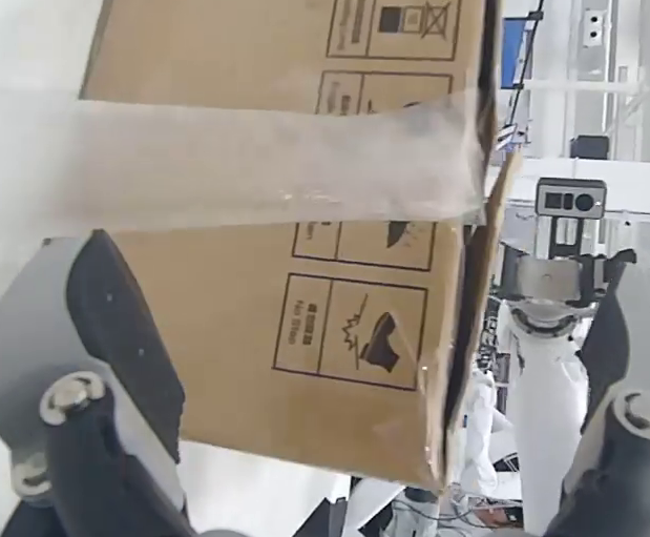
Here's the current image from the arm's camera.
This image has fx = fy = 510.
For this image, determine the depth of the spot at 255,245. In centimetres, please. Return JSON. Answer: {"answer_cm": 18.2}
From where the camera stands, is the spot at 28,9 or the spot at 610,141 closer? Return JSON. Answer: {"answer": "spot at 28,9"}
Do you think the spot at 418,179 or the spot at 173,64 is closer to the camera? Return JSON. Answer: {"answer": "spot at 418,179"}
